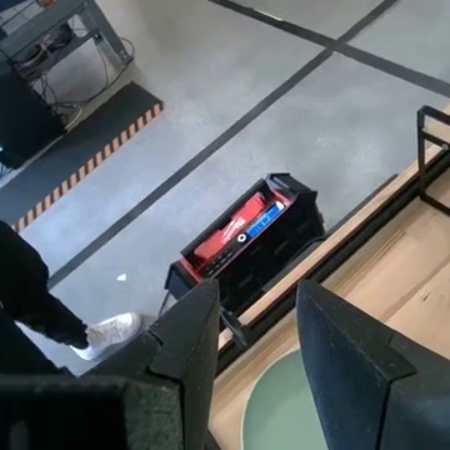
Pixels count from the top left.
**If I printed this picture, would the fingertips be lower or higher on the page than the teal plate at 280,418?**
Higher.

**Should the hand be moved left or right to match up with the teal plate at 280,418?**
Right.

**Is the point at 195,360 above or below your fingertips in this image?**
Below.

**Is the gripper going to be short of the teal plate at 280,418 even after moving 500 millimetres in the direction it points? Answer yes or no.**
No.

